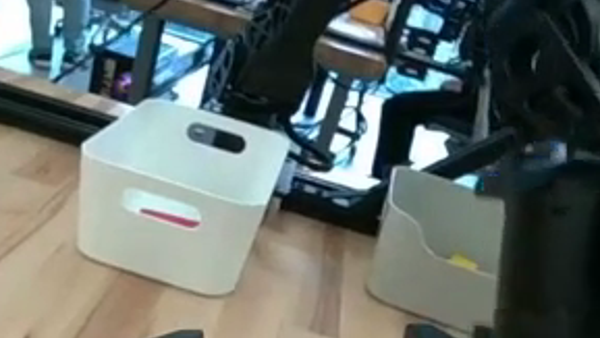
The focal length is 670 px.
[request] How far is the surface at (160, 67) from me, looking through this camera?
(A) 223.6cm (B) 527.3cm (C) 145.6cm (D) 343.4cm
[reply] A
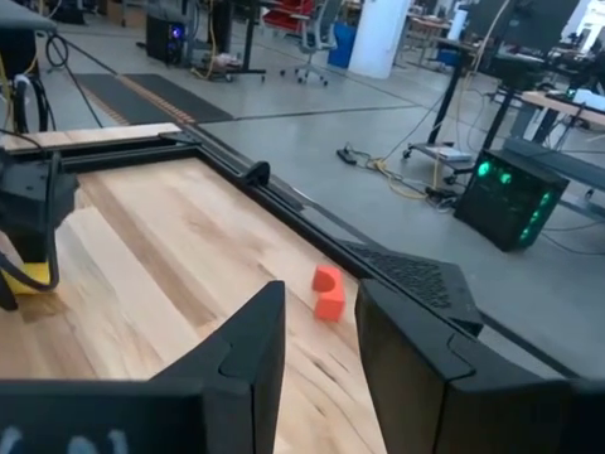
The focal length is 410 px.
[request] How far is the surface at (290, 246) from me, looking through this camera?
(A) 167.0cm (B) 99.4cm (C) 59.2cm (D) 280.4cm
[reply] C
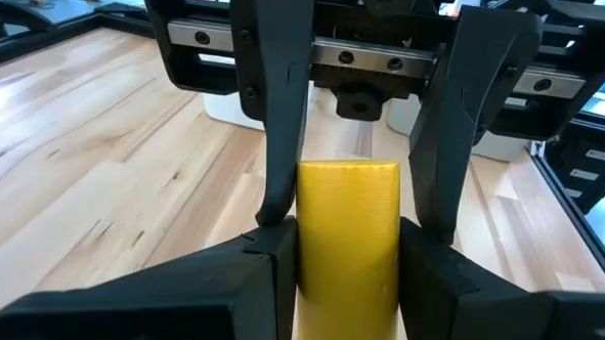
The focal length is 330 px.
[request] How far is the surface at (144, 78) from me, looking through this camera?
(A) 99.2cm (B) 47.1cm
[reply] B
